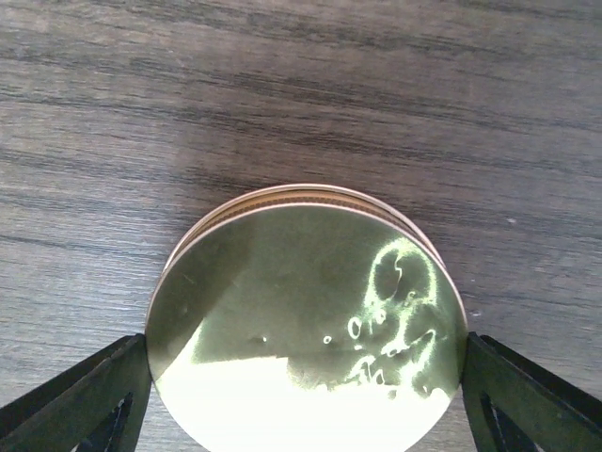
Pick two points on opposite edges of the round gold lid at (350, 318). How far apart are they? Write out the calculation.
Real span ≈ 7.7 cm
Edges: (148, 318), (465, 318)
Span in the image = 465 − 148 = 317 px
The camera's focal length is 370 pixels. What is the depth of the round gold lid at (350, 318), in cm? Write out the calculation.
Distance = focal length × real span / span in the image = 370 × 7.7 / 317 = 9.0 cm
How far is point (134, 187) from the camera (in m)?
0.093
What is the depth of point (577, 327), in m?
0.106
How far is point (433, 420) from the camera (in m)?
0.095
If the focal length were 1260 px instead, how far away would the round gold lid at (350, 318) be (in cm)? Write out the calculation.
Distance = focal length × real span / span in the image = 1260 × 7.7 / 317 = 30.6 cm
